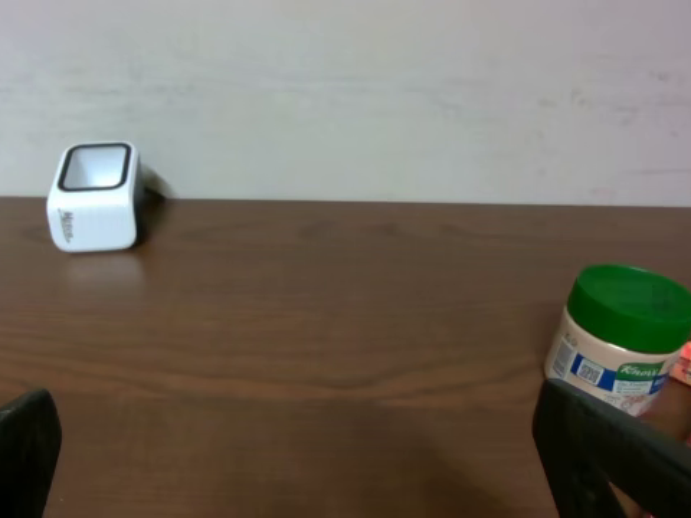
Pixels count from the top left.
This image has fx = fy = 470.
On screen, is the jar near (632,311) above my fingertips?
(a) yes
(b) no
(a)
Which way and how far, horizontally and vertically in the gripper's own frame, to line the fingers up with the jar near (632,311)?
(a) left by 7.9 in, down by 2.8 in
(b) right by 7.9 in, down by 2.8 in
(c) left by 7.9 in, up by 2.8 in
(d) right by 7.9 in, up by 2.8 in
(b)
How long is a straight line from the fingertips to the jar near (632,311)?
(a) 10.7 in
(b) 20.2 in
(a)
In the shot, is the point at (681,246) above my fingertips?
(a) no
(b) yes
(b)
